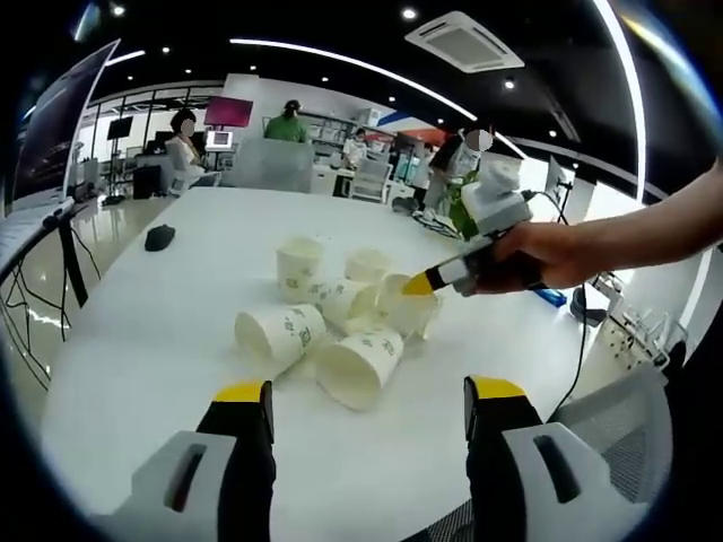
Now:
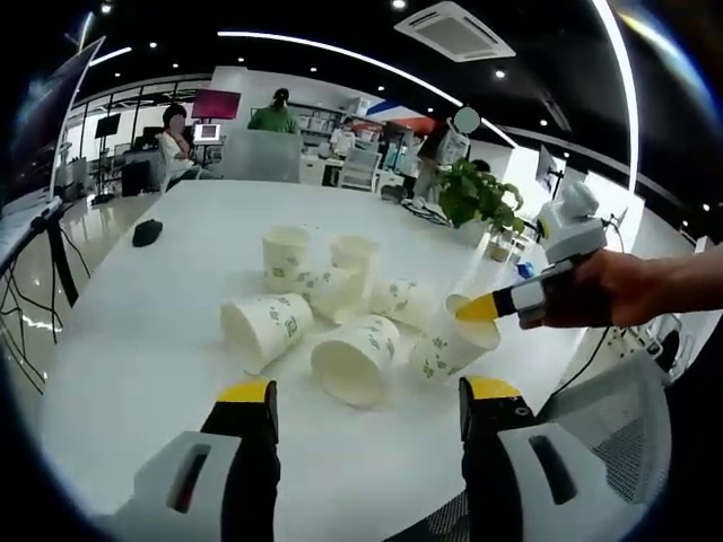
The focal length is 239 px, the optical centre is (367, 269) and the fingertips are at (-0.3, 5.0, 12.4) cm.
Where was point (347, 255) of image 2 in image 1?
[360, 268]
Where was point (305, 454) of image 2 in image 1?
[308, 459]
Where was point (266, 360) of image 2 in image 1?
[279, 369]
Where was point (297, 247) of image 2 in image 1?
[311, 259]
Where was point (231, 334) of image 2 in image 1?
[244, 343]
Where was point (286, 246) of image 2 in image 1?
[300, 258]
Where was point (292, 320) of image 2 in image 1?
[306, 330]
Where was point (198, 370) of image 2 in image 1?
[208, 378]
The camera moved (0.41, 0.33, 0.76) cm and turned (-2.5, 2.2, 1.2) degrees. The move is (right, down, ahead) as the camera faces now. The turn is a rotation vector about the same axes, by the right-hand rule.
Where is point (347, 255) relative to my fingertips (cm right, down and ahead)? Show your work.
Match in image 1: (360, 268)
Lens distortion: small
Without the rotation = (360, 268) rotated by (2.5, -2.2, -1.2) degrees = (351, 258)
Disparity in x = 351 - 347 = 4 px, too small to triangulate
Estimated depth ~ 31.6 cm
Right of the camera = (x - centre x) * depth / focal length = (347 - 367) * 31.6 / 239 = -2.6 cm
Down from the camera = (y - centre y) * depth / focal length = (255 - 269) * 31.6 / 239 = -1.9 cm
From the fingertips = (right, down, depth) - fingertips = (-2.6, -1.9, 31.6) - (-0.3, 5.0, 12.4) = (-2.3, -6.9, 19.2) cm
Would the fingertips close on that exact spot? no
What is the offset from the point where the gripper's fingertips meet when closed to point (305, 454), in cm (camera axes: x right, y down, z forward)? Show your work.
Match in image 1: (308, 459)
Lens distortion: too large to triangulate
Estimated depth ~ 15.3 cm
Right of the camera ~ -5.3 cm
Down from the camera ~ 15.8 cm
From the fingertips = (right, down, depth) - fingertips = (-5.3, 15.8, 15.3) - (-0.3, 5.0, 12.4) = (-5.0, 10.8, 2.9) cm
Would the fingertips close on that exact spot? no
